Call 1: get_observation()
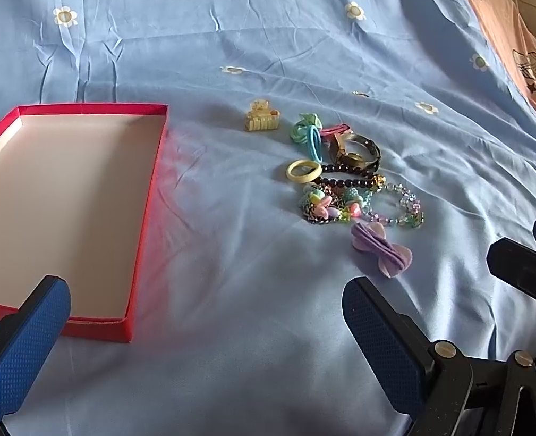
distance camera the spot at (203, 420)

That's 14.3 centimetres.

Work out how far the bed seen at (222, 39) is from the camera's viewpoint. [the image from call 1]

Roughly 53.3 centimetres from the viewpoint.

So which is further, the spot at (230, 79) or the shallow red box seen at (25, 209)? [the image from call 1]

It would be the spot at (230, 79).

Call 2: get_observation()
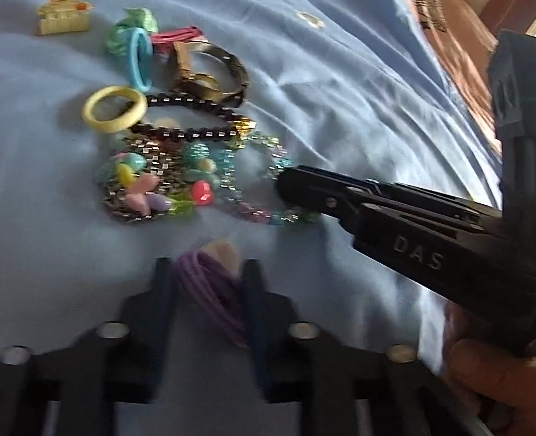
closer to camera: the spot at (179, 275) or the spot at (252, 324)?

It looks like the spot at (252, 324) is nearer.

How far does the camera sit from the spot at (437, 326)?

Depth: 19.0 centimetres.

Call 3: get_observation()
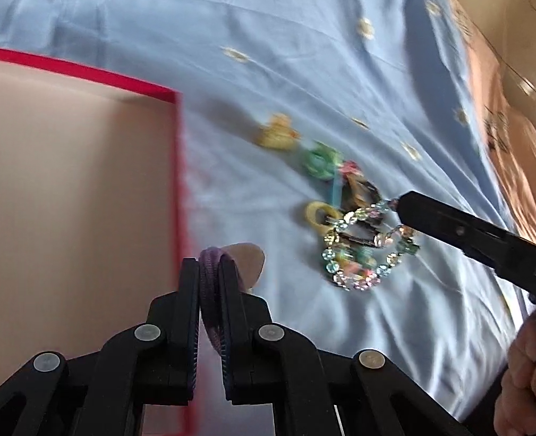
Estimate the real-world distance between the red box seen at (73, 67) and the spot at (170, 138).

Roughly 11.6 centimetres.

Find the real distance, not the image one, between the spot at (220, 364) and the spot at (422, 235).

Roughly 29.6 centimetres.

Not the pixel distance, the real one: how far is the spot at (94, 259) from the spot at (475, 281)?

I get 43.1 centimetres.

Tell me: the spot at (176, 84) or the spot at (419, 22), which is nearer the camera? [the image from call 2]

The spot at (176, 84) is nearer the lens.

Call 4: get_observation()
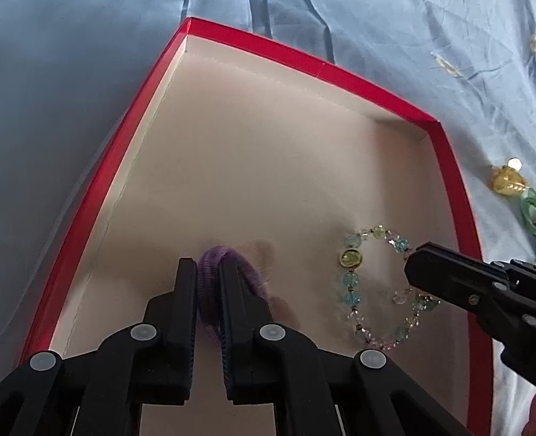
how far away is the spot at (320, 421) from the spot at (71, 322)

Close to 9.4 centimetres.

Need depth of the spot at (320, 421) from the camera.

About 5.6 centimetres.

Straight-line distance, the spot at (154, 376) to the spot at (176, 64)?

They're about 17.7 centimetres apart.

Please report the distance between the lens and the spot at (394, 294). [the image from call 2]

Close to 16.5 centimetres.

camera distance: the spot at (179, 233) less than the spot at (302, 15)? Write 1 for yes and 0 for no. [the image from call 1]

1

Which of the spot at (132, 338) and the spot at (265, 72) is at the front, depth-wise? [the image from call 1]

The spot at (132, 338), by the look of it.

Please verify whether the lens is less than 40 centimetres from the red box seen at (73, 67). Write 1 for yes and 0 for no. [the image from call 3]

1

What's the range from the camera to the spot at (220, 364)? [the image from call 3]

I'd say 17.6 centimetres.

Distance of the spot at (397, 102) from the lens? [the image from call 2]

That's 33.0 centimetres.

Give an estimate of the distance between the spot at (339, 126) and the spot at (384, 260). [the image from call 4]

9.6 centimetres or so.

